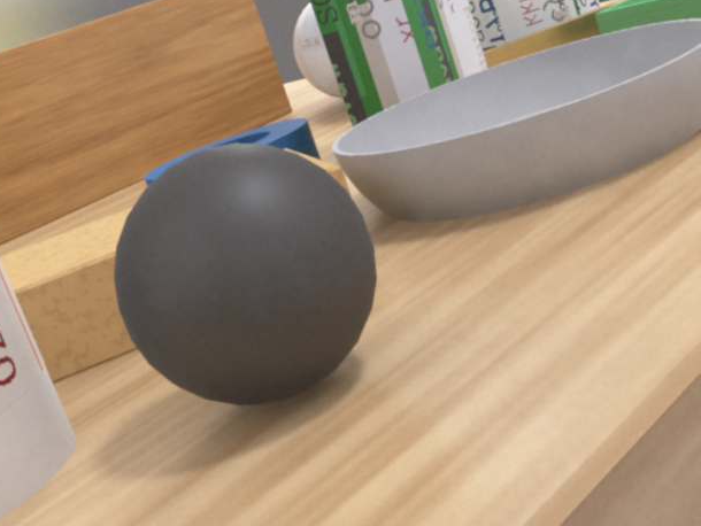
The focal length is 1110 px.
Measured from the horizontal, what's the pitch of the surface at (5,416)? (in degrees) 89
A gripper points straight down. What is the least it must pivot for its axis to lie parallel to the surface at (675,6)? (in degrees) 0
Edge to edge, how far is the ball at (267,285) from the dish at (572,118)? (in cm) 5.6
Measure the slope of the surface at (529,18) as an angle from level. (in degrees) 90
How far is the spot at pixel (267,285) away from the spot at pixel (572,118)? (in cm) 10.2
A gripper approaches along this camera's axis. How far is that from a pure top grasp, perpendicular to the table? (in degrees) 76
